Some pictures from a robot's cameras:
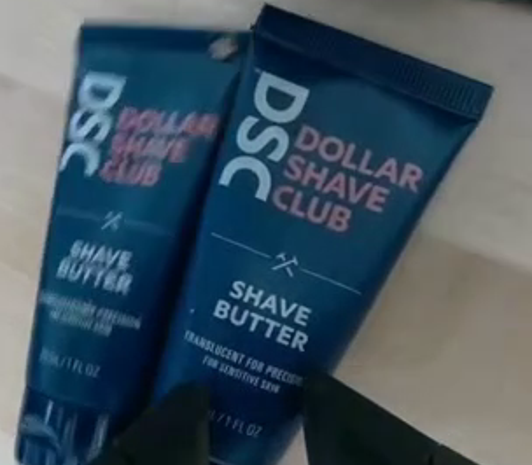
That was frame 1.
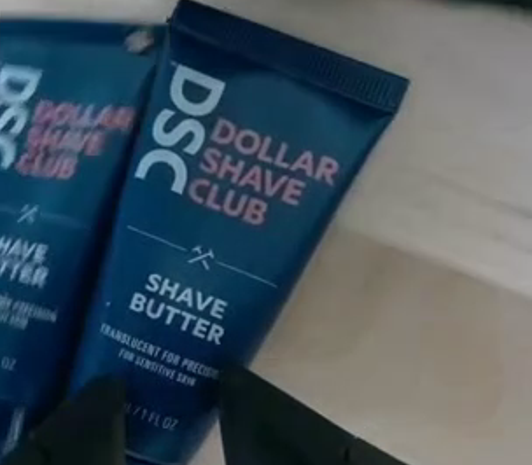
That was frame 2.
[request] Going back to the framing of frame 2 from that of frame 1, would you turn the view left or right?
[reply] right
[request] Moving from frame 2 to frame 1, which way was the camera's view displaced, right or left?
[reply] left
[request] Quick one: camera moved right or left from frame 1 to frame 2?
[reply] right
